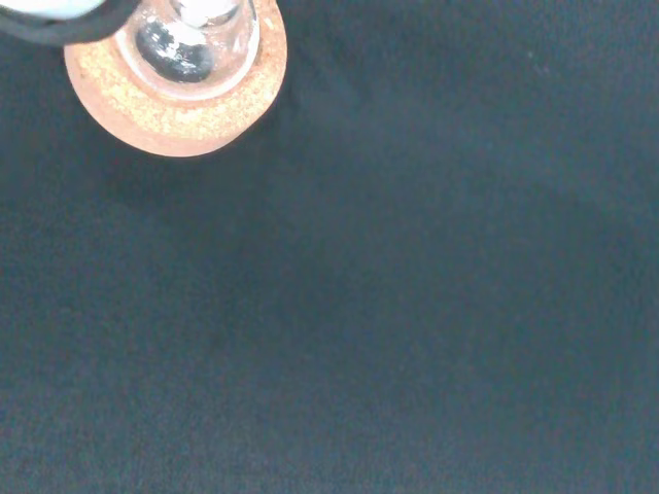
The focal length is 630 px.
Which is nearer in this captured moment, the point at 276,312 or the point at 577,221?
the point at 276,312

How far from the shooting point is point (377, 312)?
0.284 m

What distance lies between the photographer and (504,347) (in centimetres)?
31.2

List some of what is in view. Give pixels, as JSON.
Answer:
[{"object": "ring", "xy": [176, 113]}]

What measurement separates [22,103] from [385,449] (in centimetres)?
20.3

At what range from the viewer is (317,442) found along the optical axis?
0.268 meters

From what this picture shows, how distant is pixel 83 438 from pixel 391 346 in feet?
0.433

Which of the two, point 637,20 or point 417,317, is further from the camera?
point 637,20

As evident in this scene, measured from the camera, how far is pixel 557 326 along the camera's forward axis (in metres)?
0.327

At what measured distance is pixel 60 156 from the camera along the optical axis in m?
0.234

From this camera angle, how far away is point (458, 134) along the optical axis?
0.309 metres

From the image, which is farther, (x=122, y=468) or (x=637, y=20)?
(x=637, y=20)

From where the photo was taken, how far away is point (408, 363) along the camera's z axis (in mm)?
289

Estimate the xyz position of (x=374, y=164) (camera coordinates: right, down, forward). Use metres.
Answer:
(0.019, -0.039, 0.289)

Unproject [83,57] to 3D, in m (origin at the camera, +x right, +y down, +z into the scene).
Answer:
(-0.083, -0.064, 0.212)

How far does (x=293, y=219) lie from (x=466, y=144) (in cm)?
10.0

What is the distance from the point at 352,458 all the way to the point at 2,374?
0.467ft

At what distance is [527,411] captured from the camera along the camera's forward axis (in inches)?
12.41
